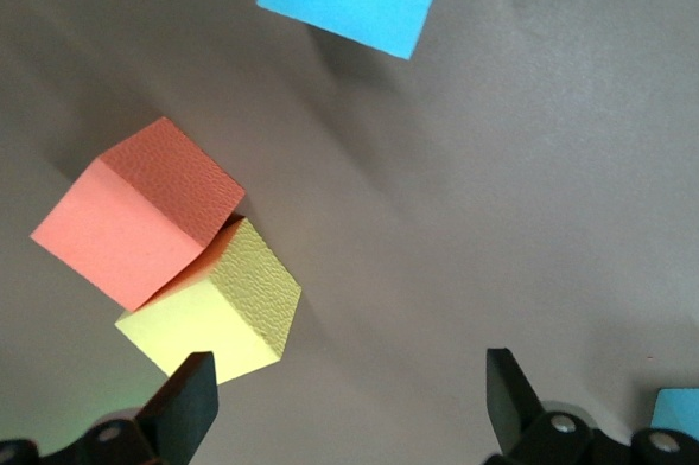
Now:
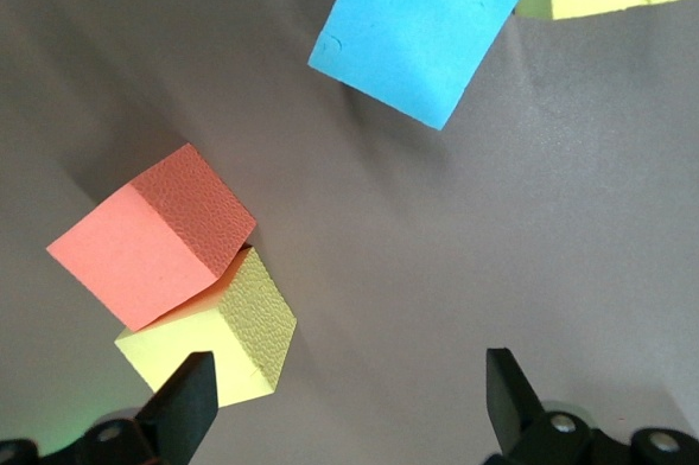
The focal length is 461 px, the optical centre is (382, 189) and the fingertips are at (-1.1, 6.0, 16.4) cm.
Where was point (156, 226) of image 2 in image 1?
[134, 200]
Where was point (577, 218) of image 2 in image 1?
[578, 148]
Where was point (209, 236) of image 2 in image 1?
[192, 207]
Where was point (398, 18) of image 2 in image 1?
out of view
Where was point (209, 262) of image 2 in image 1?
[193, 233]
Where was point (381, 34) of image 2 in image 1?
out of view
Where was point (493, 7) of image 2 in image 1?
out of view
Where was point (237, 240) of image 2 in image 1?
[224, 209]
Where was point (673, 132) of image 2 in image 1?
[674, 40]
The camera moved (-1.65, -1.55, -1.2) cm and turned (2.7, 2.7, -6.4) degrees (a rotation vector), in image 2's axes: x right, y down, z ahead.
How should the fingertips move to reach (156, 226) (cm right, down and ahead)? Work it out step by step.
Same point in image 1: (134, 200)
Lens distortion: small
Corrected for the turn = (134, 200) rotated by (-2.7, -2.7, 6.4) degrees = (104, 193)
Parallax in x = 104 - 156 = -52 px
Pixels from centre = 104 - 382 = -278 px
Depth = (focal length * move right - pixels from centre * move ahead) / parallax = (461 * (-1.65) - (-278) * (-1.2)) / (-52) = (-760.65 - 333.6) / (-52) = -1094.25 / (-52) = 21.0 cm
Right of the camera = (x - centre x) * depth / focal length = (156 - 382) * 21.0 / 461 = -10.3 cm
Down from the camera = (y - centre y) * depth / focal length = (226 - 189) * 21.0 / 461 = 1.7 cm
From the fingertips = (right, down, depth) - fingertips = (-10.3, 1.7, 21.0) - (-1.1, 6.0, 16.4) = (-9.2, -4.3, 4.6) cm
Between the fingers? no
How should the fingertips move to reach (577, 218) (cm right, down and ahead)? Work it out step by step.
Same point in image 1: (578, 148)
Lens distortion: small
Corrected for the turn = (578, 148) rotated by (-2.7, -2.7, 6.4) degrees = (555, 191)
Parallax in y = 191 - 218 = -27 px
Pixels from centre = 191 - 189 = 2 px
Depth = (focal length * move down - pixels from centre * move ahead) / parallax = (461 * (-1.55) - 2 * (-1.2)) / (-27) = (-714.55 - (-2.4)) / (-27) = -712.15 / (-27) = 26.4 cm
Right of the camera = (x - centre x) * depth / focal length = (577 - 382) * 26.4 / 461 = 11.2 cm
Down from the camera = (y - centre y) * depth / focal length = (218 - 189) * 26.4 / 461 = 1.7 cm
From the fingertips = (right, down, depth) - fingertips = (11.2, 1.7, 26.4) - (-1.1, 6.0, 16.4) = (12.3, -4.3, 10.0) cm
Between the fingers? no
